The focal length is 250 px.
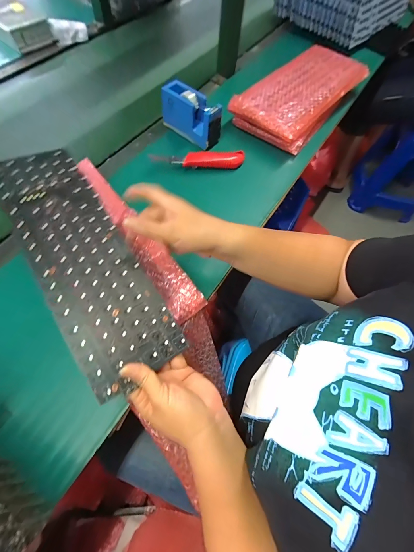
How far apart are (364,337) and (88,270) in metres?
0.314

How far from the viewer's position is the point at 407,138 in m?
1.133

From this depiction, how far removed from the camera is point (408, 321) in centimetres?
20.7

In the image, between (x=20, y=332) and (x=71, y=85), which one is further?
(x=71, y=85)

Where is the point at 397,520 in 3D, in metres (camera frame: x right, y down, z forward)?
(0.120, 0.153, 0.160)

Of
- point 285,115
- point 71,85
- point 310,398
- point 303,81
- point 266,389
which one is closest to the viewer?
point 310,398

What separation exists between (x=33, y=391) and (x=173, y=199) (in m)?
0.347

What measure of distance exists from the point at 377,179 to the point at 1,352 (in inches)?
66.68

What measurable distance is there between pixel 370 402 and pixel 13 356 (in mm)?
472

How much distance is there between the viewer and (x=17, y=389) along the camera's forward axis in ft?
1.219

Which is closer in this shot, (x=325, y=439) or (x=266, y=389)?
(x=325, y=439)

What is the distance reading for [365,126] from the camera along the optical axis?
121.9 centimetres

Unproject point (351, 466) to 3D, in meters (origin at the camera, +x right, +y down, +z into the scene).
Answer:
(0.108, 0.142, 0.190)

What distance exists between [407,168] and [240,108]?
46.59 inches

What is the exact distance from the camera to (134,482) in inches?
18.01

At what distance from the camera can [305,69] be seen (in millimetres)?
617

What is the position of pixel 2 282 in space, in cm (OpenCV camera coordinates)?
(-34.0, 1.0, 42.5)

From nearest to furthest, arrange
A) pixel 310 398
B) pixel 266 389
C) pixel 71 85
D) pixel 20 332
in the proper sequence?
pixel 310 398
pixel 266 389
pixel 20 332
pixel 71 85

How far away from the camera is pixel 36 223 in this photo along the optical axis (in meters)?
0.336

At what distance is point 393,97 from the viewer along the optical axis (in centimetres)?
105.7

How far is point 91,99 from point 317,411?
1.031m

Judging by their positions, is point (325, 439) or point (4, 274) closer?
point (325, 439)

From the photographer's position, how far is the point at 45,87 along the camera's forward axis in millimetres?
739
